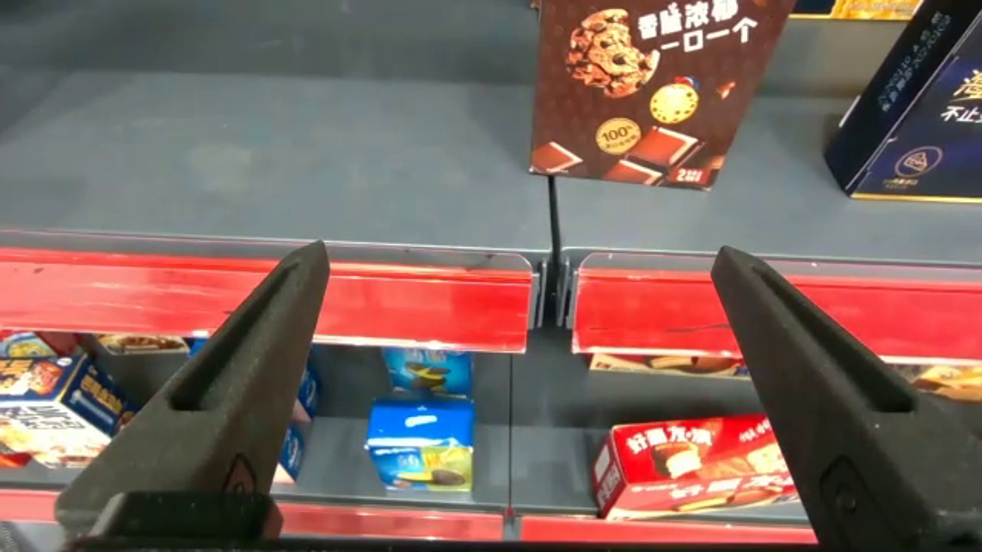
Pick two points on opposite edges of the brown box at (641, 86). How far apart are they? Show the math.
Actual size ≈ 8.7 cm
Edge pixels: (538, 78), (752, 95)
Size in pixels = sqrt((752 - 538)^2 + (95 - 78)^2) = 215 px
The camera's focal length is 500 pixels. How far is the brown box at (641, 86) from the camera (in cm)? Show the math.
Distance = focal length * actual size / size in pixels = 500 * 8.7 / 215 = 20.2 cm
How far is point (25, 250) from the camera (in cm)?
22.3
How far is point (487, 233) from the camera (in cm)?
22.4
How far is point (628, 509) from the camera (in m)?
0.491
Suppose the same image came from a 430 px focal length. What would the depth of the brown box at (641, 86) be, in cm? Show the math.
Distance = focal length * actual size / size in pixels = 430 * 8.7 / 215 = 17.4 cm
